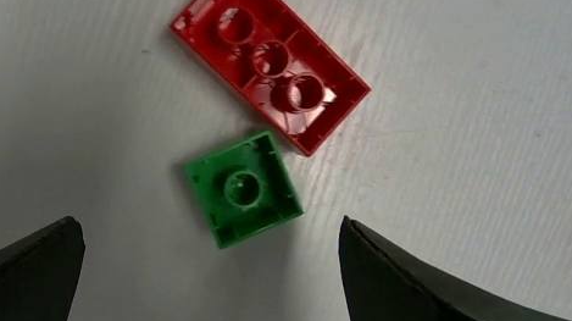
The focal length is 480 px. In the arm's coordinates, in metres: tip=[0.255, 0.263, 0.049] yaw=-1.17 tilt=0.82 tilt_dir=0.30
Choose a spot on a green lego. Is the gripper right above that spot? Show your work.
Green lego: pixel (242, 182)
Spot straight below the gripper: (206, 223)
Error right in the picture ≈ 0.011 m
Error up in the picture ≈ 0.014 m
Picture right, in the arm's axes = (cos(yaw), sin(yaw)) = (cos(-1.17), sin(-1.17)) = (0.390, -0.921)
Picture up, in the arm's axes = (-sin(yaw), cos(yaw)) = (0.921, 0.390)
Move = error right * picture right + error up * picture up = 0.011 * (0.390, -0.921) + 0.014 * (0.921, 0.390) = (0.017, -0.005) m
New position = tip + move = (0.255, 0.263) + (0.017, -0.005) = (0.272, 0.258) m
Distance to move = sqrt(0.017^2 + (-0.005)^2) = 0.018 m
Lined up (within 0.02 m)? 0.018 < 0.02, so yes
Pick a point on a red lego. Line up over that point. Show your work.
Red lego: pixel (235, 23)
Spot straight below the gripper: (206, 223)
Error right in the picture ≈ 0.009 m
Error up in the picture ≈ 0.067 m
Picture right, in the arm's axes = (cos(yaw), sin(yaw)) = (cos(-1.17), sin(-1.17)) = (0.390, -0.921)
Picture up, in the arm's axes = (-sin(yaw), cos(yaw)) = (0.921, 0.390)
Move = error right * picture right + error up * picture up = 0.009 * (0.390, -0.921) + 0.067 * (0.921, 0.390) = (0.065, 0.018) m
New position = tip + move = (0.255, 0.263) + (0.065, 0.018) = (0.320, 0.281) m
Distance to move = sqrt(0.065^2 + 0.018^2) = 0.067 m
Already lined up (within 0.02 m)? 0.067 >= 0.02, so no
